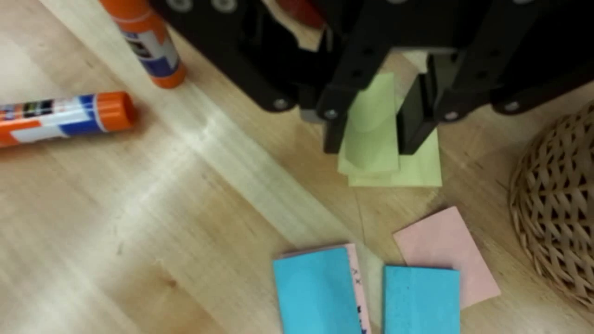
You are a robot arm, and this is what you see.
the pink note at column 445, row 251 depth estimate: 189 mm
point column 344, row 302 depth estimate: 179 mm
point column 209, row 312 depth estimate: 182 mm
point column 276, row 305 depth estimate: 184 mm
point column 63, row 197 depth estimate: 188 mm
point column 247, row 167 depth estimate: 198 mm
